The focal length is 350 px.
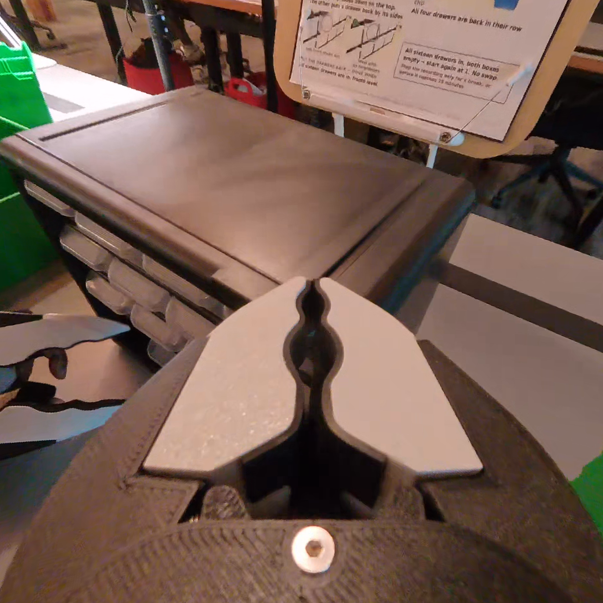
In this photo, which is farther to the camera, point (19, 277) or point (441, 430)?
point (19, 277)

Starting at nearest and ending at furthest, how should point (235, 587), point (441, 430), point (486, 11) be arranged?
1. point (235, 587)
2. point (441, 430)
3. point (486, 11)

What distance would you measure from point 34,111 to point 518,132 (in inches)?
31.43

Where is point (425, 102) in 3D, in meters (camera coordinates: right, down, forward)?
(0.142, -0.224, 0.399)

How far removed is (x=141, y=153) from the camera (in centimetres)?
22.3

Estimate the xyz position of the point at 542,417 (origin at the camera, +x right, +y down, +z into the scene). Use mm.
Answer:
(240, 115, 340)

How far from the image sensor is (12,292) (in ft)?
1.415

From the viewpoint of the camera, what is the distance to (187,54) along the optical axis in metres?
2.682

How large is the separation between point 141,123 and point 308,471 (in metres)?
0.285

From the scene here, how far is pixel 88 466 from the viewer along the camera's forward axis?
0.065m

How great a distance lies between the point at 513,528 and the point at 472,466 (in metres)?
0.011

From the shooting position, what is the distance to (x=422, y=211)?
194 millimetres

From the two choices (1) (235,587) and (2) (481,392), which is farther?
(2) (481,392)

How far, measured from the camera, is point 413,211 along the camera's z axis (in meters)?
0.194

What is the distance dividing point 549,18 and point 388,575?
45.5cm

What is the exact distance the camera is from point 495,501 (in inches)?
2.29

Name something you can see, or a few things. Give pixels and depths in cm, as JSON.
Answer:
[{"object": "cabinet", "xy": [239, 176], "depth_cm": 20.9}]

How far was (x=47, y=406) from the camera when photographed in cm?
26.5
